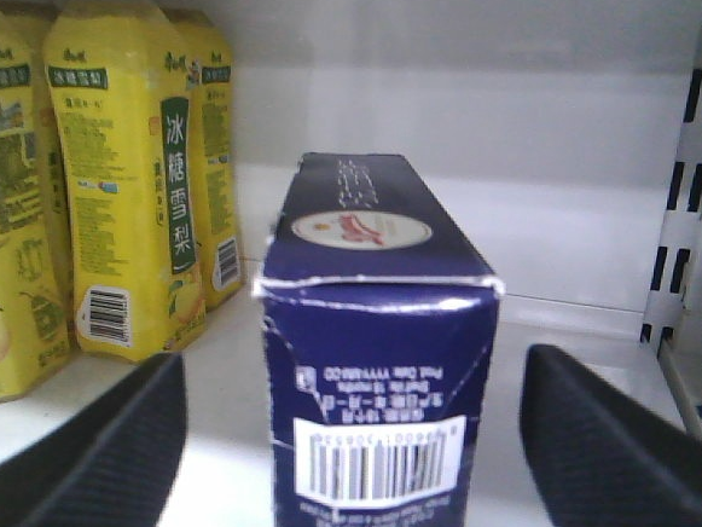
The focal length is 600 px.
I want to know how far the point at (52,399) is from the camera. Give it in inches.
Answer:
11.3 in or so.
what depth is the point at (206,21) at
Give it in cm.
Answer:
Looks like 34.9 cm.
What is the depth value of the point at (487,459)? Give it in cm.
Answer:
It's roughly 25.4 cm from the lens.
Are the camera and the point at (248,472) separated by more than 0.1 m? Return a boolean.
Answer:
True
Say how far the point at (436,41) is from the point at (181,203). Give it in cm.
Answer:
Close to 17.2 cm.
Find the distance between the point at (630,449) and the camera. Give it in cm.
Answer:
Approximately 8.3 cm.
